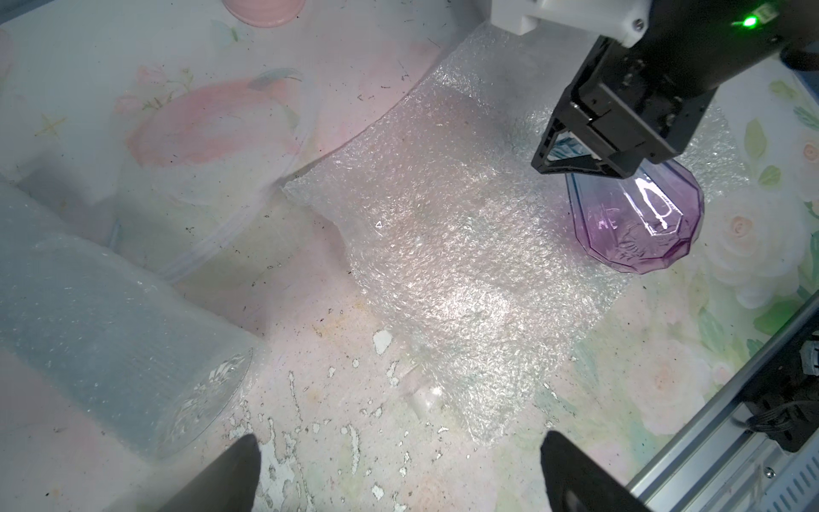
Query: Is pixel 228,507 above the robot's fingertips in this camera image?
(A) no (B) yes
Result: A
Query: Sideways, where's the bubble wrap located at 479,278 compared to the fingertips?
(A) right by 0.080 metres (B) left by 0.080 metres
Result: A
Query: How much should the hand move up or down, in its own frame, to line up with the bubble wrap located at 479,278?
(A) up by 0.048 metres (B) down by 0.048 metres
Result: B
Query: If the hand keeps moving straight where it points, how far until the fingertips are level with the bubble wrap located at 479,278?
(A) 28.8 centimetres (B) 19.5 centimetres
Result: B
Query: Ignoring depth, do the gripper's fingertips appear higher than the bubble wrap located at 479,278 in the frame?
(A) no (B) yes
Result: A
